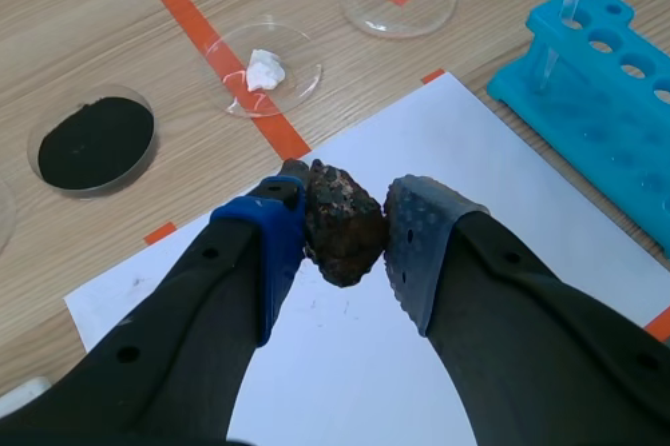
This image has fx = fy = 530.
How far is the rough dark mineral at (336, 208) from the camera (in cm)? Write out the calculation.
Real size ≈ 3.5 cm
Edge pixels: (323, 163), (359, 280)
Size in pixels = sqrt((359 - 323)^2 + (280 - 163)^2) = 122 px
Distance = focal length * real size / size in pixels = 530 * 3.5 / 122 = 15.2 cm
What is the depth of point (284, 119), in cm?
36.6
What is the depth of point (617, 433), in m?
0.071
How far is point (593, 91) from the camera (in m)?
0.328
